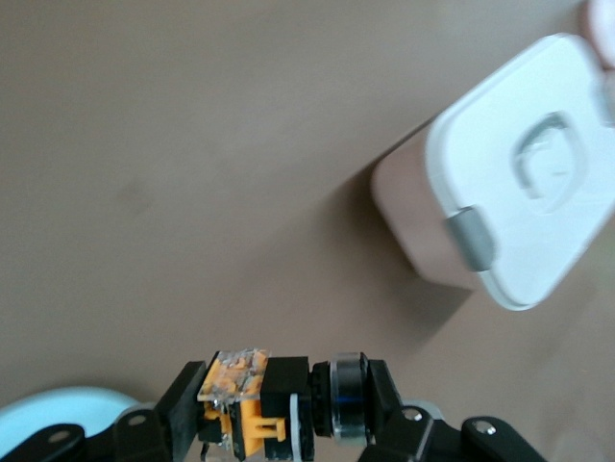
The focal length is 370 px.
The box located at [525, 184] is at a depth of 402 millimetres.
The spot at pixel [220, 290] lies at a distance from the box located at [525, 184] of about 351 millimetres.
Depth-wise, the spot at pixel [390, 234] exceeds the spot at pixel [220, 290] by 103 millimetres.
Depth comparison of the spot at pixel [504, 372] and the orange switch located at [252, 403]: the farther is the spot at pixel [504, 372].
